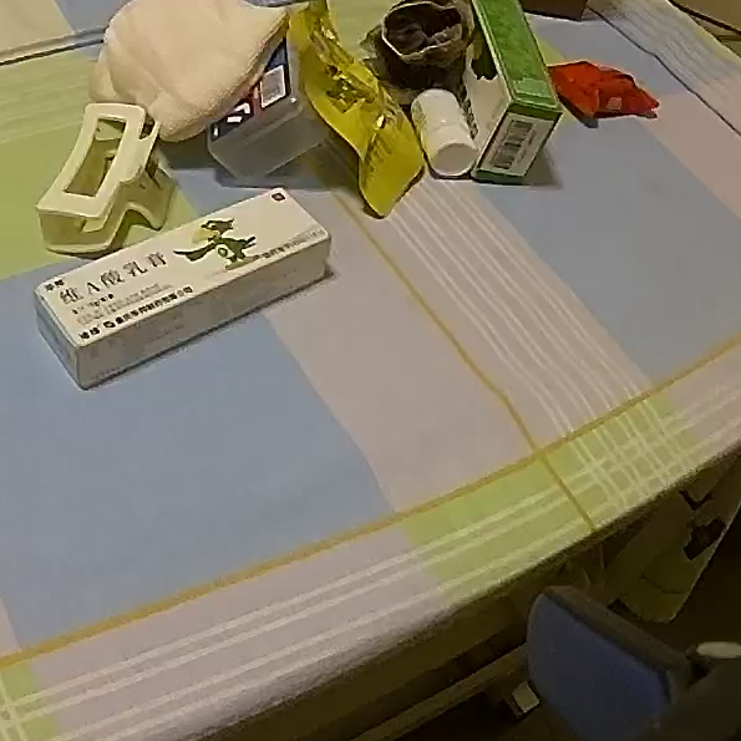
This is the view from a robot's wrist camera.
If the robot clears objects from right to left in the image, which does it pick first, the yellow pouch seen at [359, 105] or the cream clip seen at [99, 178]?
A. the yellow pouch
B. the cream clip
A.

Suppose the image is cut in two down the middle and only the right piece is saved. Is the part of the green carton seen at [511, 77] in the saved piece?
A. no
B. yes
B.

